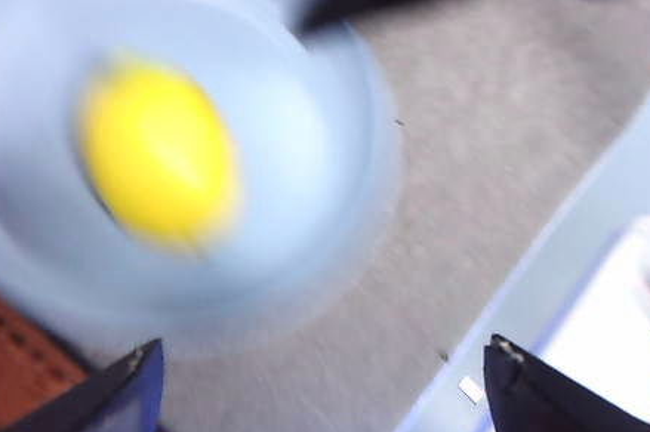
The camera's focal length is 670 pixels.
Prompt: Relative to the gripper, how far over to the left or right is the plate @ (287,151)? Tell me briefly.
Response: Close to 0.7 in to the left.

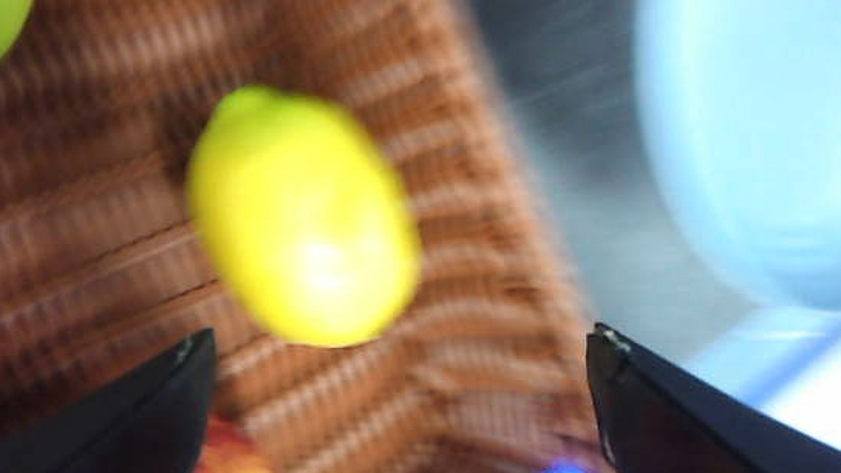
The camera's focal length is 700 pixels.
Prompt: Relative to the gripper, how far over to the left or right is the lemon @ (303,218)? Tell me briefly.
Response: Close to 1.0 in to the left.

